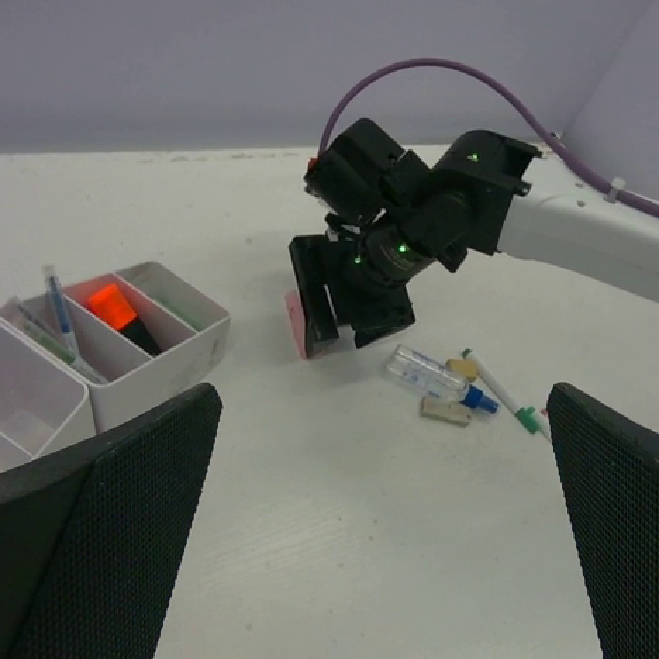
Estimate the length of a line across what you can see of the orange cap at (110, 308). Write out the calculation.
Physical span: about 3.3 cm
Endpoints: (98, 291), (123, 325)
Span in pixels = sqrt((123 - 98)^2 + (325 - 291)^2) = 42 px
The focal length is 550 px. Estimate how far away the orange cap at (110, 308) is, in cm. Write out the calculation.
Depth = focal length * physical span / span in pixels = 550 * 3.3 / 42 = 43.2 cm
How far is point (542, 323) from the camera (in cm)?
72.5
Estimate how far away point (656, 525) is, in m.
0.096
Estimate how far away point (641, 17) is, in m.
0.890
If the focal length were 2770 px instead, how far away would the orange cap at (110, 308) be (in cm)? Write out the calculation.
Depth = focal length * physical span / span in pixels = 2770 * 3.3 / 42 = 217.6 cm
